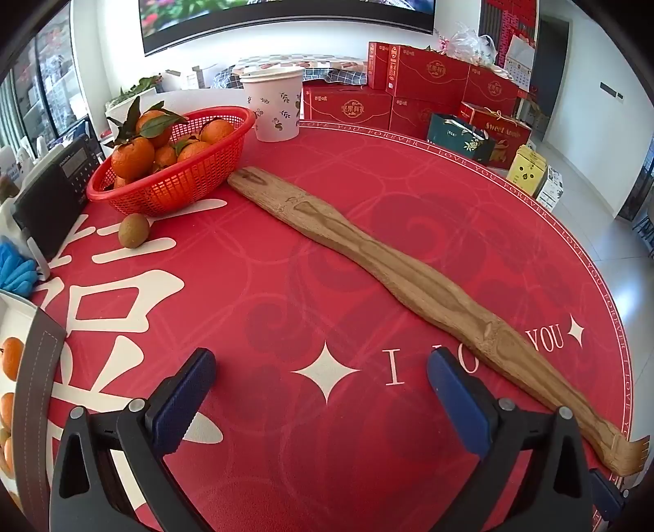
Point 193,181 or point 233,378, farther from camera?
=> Point 193,181.
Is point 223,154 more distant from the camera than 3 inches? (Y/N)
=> Y.
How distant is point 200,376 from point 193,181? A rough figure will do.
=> 5 inches.
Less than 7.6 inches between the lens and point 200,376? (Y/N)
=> Y.
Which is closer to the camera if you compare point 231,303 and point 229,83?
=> Point 231,303.
